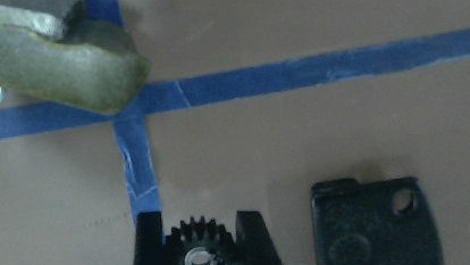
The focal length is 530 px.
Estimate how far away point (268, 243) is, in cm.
13.2
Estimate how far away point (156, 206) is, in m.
0.18
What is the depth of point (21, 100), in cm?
16.7
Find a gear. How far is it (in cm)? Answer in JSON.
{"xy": [201, 247], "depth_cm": 13.6}
